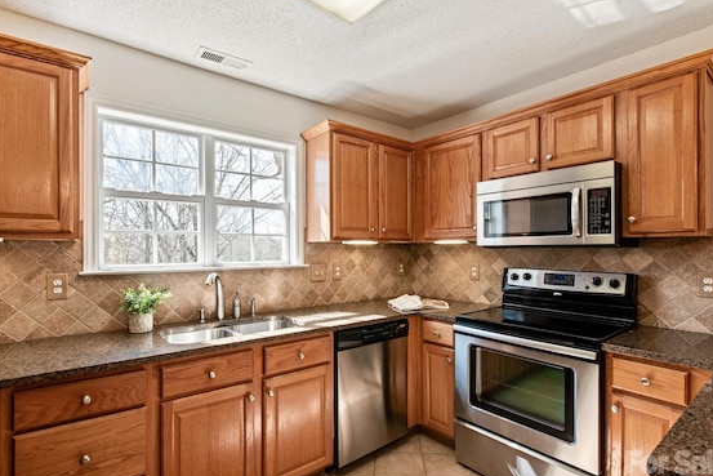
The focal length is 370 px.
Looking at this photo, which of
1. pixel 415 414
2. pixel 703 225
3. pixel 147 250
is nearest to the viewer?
pixel 703 225

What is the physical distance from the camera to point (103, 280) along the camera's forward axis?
2.01m

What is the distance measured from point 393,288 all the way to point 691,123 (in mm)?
2308

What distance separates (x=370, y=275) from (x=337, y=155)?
44.4 inches

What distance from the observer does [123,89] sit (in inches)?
84.7

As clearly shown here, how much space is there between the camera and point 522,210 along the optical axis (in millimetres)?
2443

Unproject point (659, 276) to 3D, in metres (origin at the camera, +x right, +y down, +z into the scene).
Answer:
(1.73, 0.22, 2.18)

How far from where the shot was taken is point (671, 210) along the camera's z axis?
192 cm

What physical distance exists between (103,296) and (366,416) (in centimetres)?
173

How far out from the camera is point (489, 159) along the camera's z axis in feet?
8.89

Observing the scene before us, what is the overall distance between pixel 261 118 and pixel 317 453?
227 cm

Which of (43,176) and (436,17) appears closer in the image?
(43,176)

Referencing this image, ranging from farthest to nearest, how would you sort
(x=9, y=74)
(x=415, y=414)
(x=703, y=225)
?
(x=415, y=414)
(x=703, y=225)
(x=9, y=74)

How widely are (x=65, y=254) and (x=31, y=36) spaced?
1.12m

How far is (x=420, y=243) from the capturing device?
3410mm

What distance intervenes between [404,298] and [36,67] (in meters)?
2.53

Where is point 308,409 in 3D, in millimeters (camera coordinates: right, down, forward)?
(-280, 1002, 2136)

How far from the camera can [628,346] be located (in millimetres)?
1765

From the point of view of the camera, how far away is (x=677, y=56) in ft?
7.12

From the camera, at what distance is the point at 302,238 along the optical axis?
9.53 feet

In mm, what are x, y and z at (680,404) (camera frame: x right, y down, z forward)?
(1368, 707, 1599)

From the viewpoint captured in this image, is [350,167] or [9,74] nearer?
[9,74]

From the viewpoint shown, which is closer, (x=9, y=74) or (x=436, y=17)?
(x=9, y=74)
